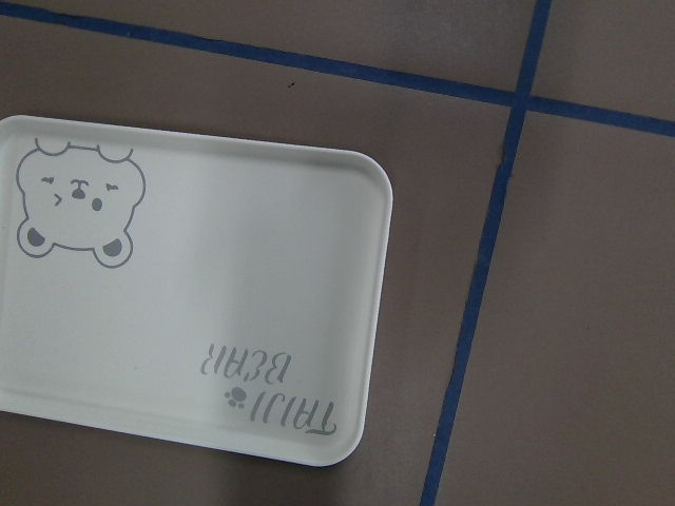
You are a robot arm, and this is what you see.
Give the depth of the surface at <357, 101> relative to the camera. I need it in centimeters.
Answer: 34.6
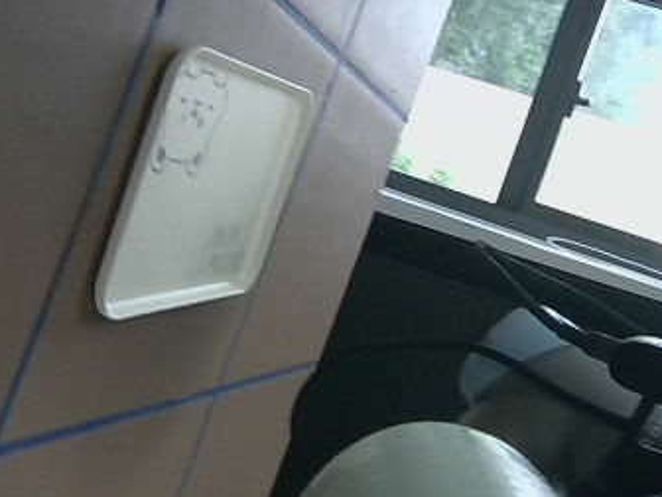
Give the depth of the surface at <73, 466> relative to the camera. I need it in centimeters.
Answer: 84.0
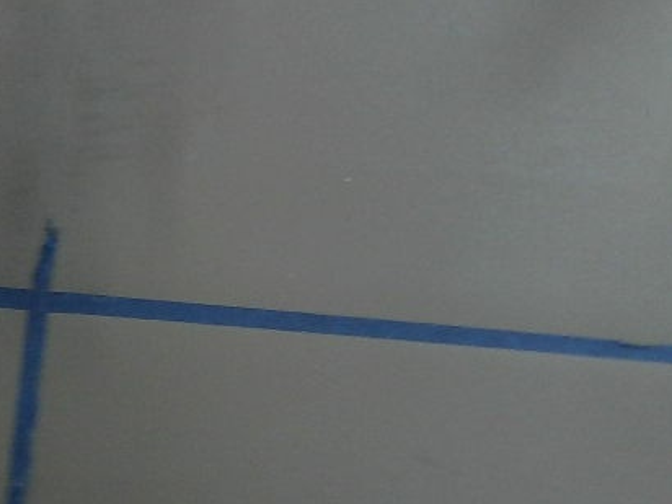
Give the depth of the surface at <30, 349> relative to the camera. I need it in centimeters.
Answer: 34.7
